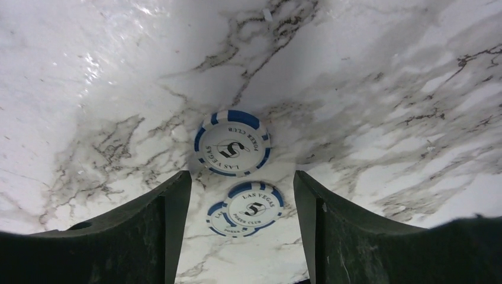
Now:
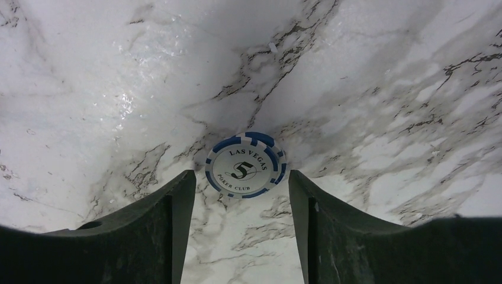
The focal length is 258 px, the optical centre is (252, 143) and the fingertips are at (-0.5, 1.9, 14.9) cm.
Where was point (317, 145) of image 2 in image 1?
[307, 130]
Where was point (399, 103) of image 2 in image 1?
[402, 92]
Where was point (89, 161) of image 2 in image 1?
[51, 128]
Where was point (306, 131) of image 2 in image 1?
[297, 114]
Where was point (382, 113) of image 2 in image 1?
[382, 102]
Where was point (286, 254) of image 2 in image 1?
[265, 234]
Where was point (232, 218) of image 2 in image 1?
[210, 197]
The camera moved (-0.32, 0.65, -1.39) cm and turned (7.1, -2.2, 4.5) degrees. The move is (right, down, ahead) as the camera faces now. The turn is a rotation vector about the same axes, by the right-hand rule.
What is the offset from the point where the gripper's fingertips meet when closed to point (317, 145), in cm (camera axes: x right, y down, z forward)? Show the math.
Match in image 1: (307, 130)
Lens distortion: small
With the camera's turn undone = (307, 130) rotated by (-7.1, 2.2, -4.5) degrees = (318, 157)
Shift in y = 157 - 145 = 12 px
Pixels from centre = 157 - 143 = 14 px
Depth = (focal length · move down - pixels from centre · move ahead) / shift = (258 · 0.65 - 14 · (-1.39)) / 12 = (167.7 - (-19.46)) / 12 = 187.16 / 12 = 15.6 cm
Right of the camera = (x - centre x) · depth / focal length = (317 - 252) · 15.6 / 258 = 3.9 cm
Down from the camera = (y - centre y) · depth / focal length = (145 - 143) · 15.6 / 258 = 0.1 cm
From the fingertips = (right, down, depth) - fingertips = (3.9, 0.1, 15.6) - (-0.5, 1.9, 14.9) = (4.4, -1.8, 0.7) cm
Would the fingertips close on that exact spot? no
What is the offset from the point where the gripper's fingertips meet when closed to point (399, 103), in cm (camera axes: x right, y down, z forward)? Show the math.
Match in image 1: (402, 92)
Lens distortion: small
With the camera's turn undone = (402, 92) rotated by (-7.1, 2.2, -4.5) degrees = (409, 112)
Shift in x = 409 - 399 = 10 px
Pixels from centre = 409 - 252 = 157 px
Depth = (focal length · move right - pixels from centre · move ahead) / shift = (258 · (-0.32) - 157 · (-1.39)) / 10 = (-82.56 - (-218.23)) / 10 = 135.67 / 10 = 13.6 cm
Right of the camera = (x - centre x) · depth / focal length = (399 - 252) · 13.6 / 258 = 7.7 cm
Down from the camera = (y - centre y) · depth / focal length = (103 - 143) · 13.6 / 258 = -2.1 cm
From the fingertips = (right, down, depth) - fingertips = (7.7, -2.1, 13.6) - (-0.5, 1.9, 14.9) = (8.2, -4.0, -1.3) cm
Would the fingertips close on that exact spot? no
